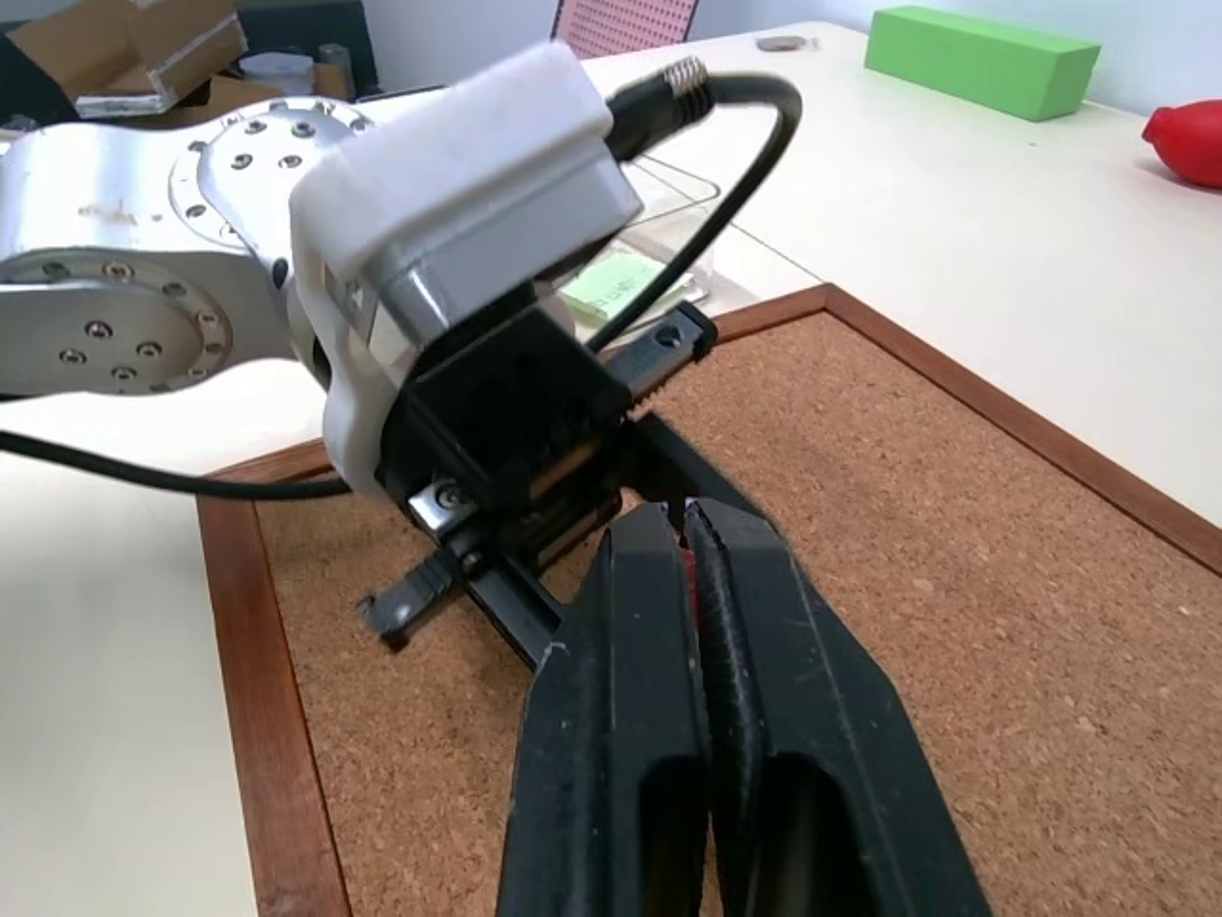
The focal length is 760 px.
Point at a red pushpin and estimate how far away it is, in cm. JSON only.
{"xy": [1186, 134], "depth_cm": 45.2}
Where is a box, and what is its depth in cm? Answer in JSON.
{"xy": [1028, 75], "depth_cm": 57.0}
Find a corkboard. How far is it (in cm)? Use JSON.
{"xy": [1045, 635], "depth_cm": 20.9}
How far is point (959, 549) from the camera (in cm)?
23.4
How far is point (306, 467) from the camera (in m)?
0.263
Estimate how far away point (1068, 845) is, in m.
0.167
